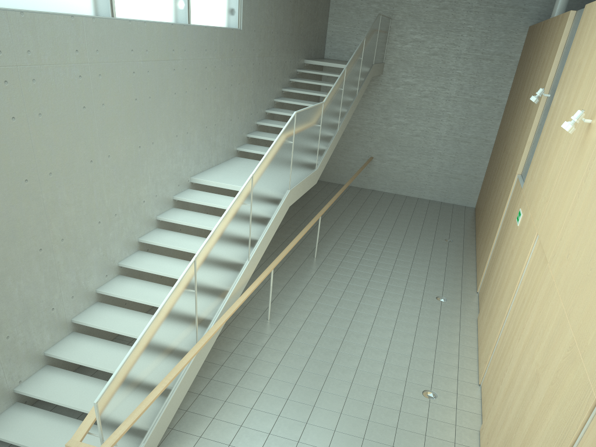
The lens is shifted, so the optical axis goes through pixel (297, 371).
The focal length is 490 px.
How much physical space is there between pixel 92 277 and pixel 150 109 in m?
2.21

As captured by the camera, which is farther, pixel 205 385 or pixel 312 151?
pixel 312 151

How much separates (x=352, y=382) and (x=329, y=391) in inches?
15.2

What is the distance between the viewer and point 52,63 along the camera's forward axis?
4449mm

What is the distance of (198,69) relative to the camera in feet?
22.7

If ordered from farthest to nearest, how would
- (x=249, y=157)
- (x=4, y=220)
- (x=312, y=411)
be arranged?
(x=249, y=157)
(x=312, y=411)
(x=4, y=220)

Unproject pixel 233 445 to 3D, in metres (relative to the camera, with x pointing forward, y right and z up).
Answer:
(5.07, -0.66, -0.76)

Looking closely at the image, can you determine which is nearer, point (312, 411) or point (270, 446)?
point (270, 446)

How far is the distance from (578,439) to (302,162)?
5.97 m

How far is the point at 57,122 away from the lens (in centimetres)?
467

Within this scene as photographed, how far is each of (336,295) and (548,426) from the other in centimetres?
519

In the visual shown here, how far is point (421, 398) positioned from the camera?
6.07m

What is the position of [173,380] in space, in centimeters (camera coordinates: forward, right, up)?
(488, -123, -9)

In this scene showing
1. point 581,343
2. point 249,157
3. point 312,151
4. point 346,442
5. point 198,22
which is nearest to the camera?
point 581,343

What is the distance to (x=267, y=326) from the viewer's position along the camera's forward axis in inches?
281

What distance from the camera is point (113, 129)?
547cm

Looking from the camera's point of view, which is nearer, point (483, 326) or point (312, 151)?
point (483, 326)

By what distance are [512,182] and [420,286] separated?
216 cm

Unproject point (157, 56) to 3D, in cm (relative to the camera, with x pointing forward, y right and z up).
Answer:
(592, -168, 377)

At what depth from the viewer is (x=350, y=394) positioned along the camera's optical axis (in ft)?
19.6

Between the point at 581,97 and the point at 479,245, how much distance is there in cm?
553

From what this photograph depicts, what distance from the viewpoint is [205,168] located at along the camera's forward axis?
7.83 meters

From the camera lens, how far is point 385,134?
43.5ft
